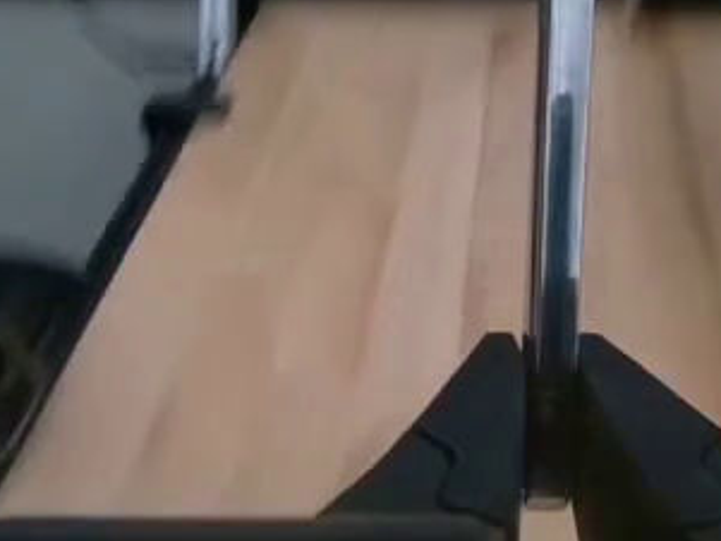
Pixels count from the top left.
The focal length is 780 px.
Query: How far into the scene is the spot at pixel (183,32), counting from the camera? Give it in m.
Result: about 0.634 meters
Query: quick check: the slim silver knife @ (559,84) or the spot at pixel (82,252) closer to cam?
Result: the slim silver knife @ (559,84)
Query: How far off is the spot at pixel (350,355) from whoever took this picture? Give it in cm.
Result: about 39.5 centimeters
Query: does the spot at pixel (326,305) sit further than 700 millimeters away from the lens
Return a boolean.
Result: false
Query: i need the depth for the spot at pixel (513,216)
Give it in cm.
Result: about 44.7 centimeters
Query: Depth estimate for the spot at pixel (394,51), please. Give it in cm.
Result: about 58.7 centimeters
